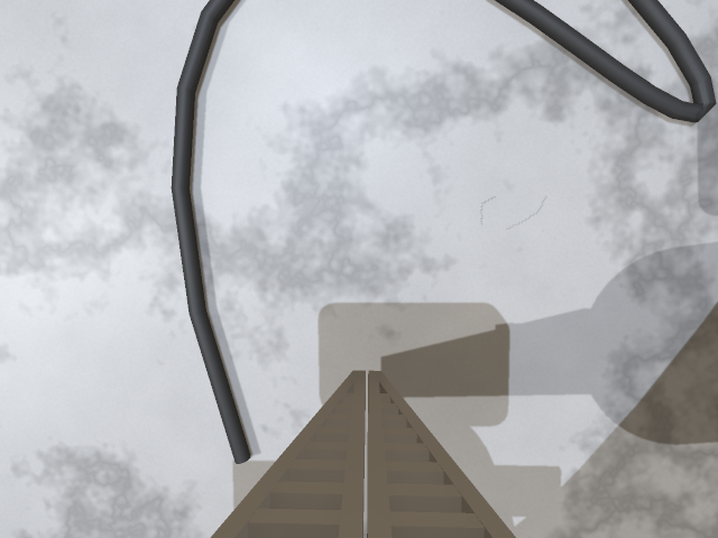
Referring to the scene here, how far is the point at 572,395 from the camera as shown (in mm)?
149

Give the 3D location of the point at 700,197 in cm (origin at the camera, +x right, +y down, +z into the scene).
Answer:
(11.1, -2.3, 14.2)

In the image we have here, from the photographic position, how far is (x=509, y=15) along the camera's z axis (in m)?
0.137

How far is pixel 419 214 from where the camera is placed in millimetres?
144

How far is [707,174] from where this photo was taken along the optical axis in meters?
0.141

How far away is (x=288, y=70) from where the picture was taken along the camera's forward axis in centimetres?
14.0

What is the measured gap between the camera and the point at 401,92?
0.460 ft

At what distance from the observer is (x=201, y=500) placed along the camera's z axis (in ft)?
0.509

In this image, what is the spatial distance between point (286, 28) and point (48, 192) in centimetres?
9.4

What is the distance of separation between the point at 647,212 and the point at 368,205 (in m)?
0.091

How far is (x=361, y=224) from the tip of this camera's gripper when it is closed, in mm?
54

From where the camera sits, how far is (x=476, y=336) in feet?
0.485

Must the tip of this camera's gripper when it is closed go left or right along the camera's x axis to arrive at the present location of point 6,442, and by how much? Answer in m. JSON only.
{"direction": "left", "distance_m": 0.126}

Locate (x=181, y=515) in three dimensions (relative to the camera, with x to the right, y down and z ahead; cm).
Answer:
(-6.3, 8.7, 15.6)

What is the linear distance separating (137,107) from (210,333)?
7.7 cm

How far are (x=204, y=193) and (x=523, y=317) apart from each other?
11.3 cm

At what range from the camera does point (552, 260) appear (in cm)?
14.5

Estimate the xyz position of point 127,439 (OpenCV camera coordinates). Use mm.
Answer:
(-81, 60, 153)

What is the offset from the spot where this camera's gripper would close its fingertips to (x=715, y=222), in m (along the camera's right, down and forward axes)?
(0.113, -0.054, 0.005)

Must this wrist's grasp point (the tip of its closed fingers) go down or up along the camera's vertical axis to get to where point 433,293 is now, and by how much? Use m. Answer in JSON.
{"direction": "up", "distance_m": 0.031}

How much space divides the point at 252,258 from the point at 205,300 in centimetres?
2.2

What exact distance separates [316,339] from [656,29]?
144mm
